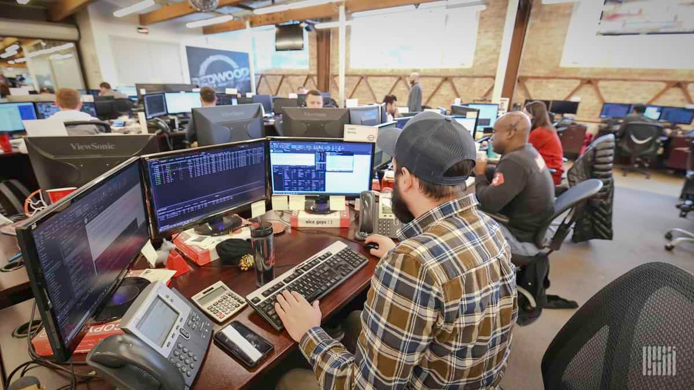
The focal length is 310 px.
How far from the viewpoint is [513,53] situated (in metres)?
6.45

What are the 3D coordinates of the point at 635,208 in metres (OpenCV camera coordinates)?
(3.95, 0.18, 4.27)

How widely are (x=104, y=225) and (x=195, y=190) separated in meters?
0.44

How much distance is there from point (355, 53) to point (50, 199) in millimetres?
9517

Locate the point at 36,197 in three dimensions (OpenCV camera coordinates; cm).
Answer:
(-207, 2, 207)

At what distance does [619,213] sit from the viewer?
13.4 feet

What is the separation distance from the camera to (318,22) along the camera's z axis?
9.16 metres

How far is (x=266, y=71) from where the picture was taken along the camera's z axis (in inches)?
464

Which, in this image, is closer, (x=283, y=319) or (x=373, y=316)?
(x=373, y=316)

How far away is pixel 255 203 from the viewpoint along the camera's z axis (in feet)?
5.17

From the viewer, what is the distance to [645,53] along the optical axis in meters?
6.18

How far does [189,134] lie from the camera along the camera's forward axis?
361cm

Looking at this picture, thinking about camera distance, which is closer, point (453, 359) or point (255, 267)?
point (453, 359)

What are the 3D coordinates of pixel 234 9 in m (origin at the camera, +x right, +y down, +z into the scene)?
(-3.27, -5.40, 9.06)

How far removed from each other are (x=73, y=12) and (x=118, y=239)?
9260 millimetres

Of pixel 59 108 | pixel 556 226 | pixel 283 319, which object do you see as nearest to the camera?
pixel 283 319

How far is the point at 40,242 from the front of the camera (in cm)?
61

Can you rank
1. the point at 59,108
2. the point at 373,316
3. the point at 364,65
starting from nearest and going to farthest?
1. the point at 373,316
2. the point at 59,108
3. the point at 364,65

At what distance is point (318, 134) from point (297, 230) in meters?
0.80

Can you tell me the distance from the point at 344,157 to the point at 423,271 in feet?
3.42

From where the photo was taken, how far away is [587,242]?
3.37 meters

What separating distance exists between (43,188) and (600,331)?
1.98 meters

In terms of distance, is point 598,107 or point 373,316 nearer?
point 373,316
